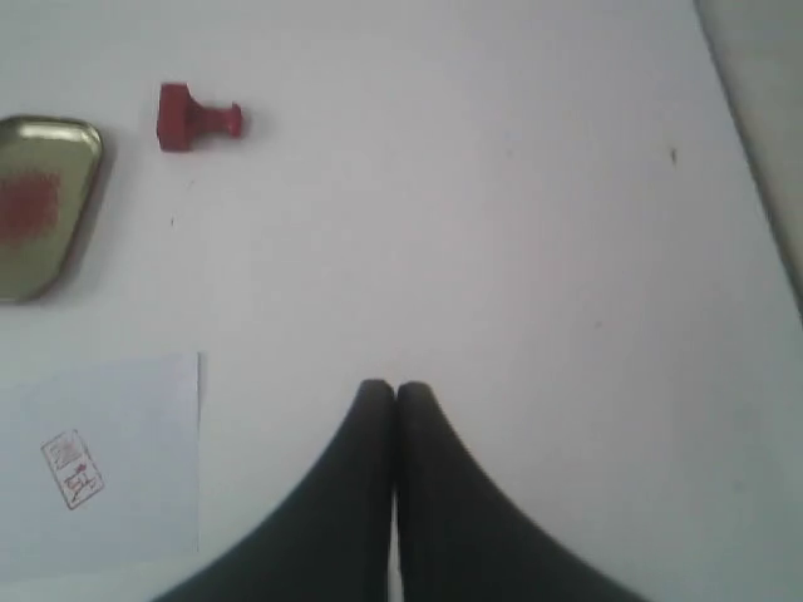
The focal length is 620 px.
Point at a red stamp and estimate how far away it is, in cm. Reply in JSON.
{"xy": [192, 117], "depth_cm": 44.8}
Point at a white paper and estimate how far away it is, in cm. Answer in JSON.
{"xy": [101, 464], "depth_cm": 35.2}
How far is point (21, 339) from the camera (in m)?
0.388
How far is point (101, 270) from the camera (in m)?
0.409
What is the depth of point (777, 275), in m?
0.406
